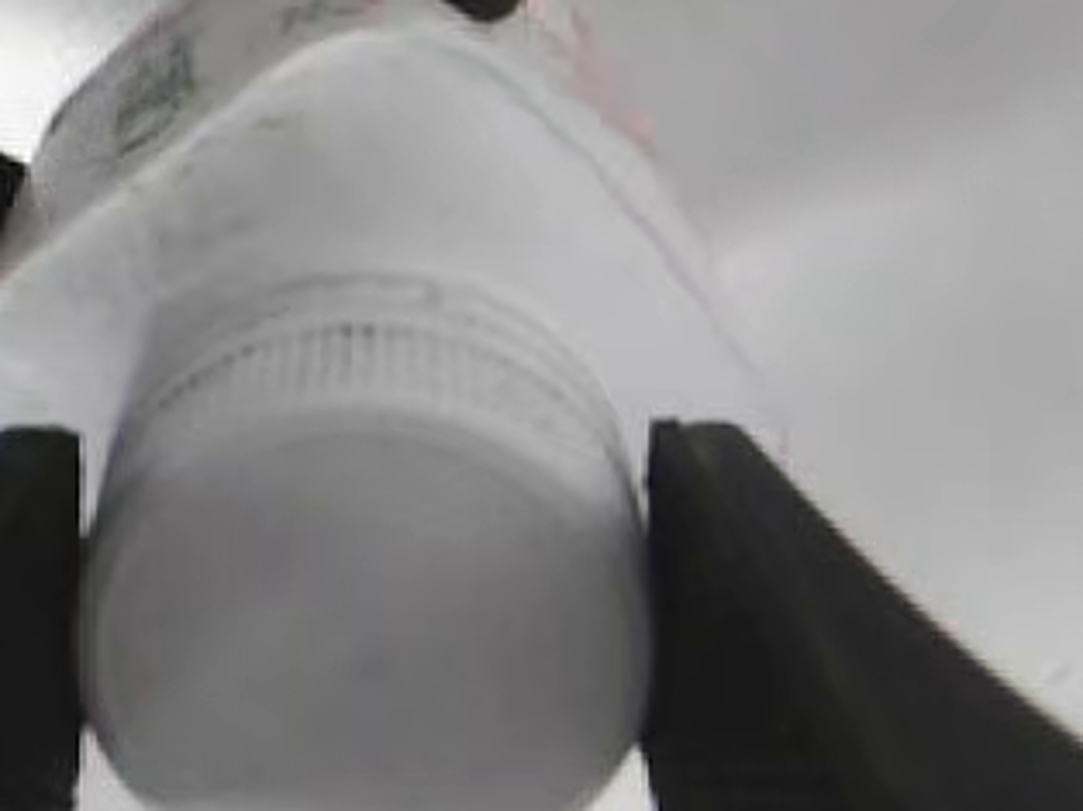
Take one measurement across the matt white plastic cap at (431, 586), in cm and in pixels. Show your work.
Real size ≈ 3.5 cm
Opposite edges: (87, 586), (643, 586)
Apparent size = 643 - 87 = 556 px
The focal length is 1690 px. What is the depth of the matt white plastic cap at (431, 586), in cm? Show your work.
Depth = focal length × real size / apparent size = 1690 × 3.5 / 556 = 10.6 cm
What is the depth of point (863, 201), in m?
0.23
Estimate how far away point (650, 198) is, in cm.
13.4
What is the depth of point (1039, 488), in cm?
23.4
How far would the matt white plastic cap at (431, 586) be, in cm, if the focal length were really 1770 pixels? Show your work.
Depth = focal length × real size / apparent size = 1770 × 3.5 / 556 = 11.1 cm
